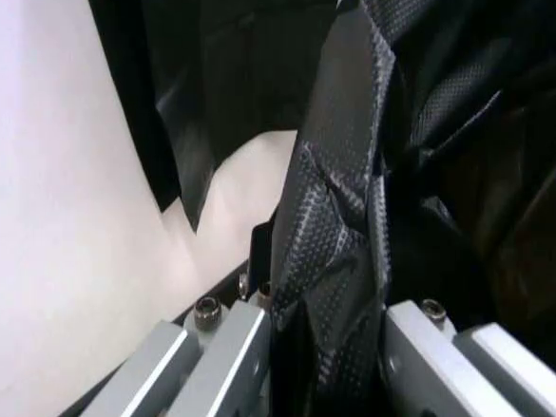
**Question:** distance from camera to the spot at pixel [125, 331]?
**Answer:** 14.8 inches

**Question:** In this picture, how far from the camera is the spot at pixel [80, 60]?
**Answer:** 9.7 inches

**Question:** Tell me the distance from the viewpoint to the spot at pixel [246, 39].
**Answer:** 12.9 inches

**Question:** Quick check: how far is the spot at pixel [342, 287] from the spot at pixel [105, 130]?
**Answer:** 10.6 inches

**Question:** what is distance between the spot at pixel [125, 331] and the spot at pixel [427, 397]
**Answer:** 15.3 inches

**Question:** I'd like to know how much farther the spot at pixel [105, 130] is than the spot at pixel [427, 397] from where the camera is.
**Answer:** 8.2 inches

